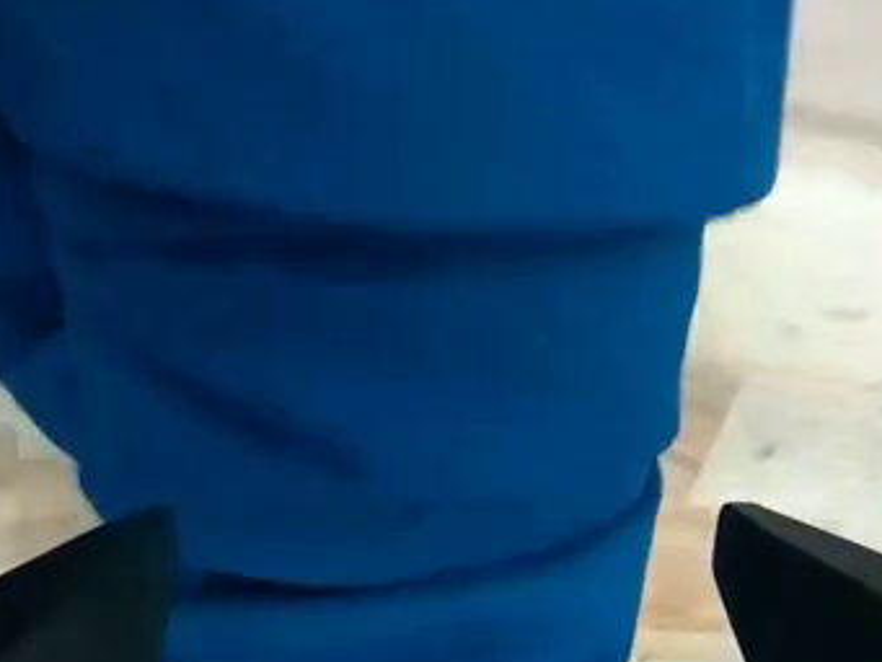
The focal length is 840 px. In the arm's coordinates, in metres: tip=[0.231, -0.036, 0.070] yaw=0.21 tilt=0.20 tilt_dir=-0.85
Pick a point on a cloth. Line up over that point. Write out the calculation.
Cloth: at (319, 161)
Going straight down, the gripper lands at: (430, 454)
Error right in the image ≈ -0.015 m
Error up in the image ≈ 0.043 m
Image right, in the arm's axes = (cos(yaw), sin(yaw)) = (cos(0.21), sin(0.21)) = (0.978, 0.208)
Image up, in the arm's axes = (-sin(yaw), cos(yaw)) = (-0.208, 0.978)
Move = error right × image right + error up × image up = -0.015 × (0.978, 0.208) + 0.043 × (-0.208, 0.978) = (-0.024, 0.039) m
Goal = tip + move = (0.231, -0.036) + (-0.024, 0.039) = (0.207, 0.003) m
Length of the move = √((-0.024)² + 0.039²) = 0.046 m
Lined up before moving (within 0.02 m)? 0.046 ≥ 0.02, so no
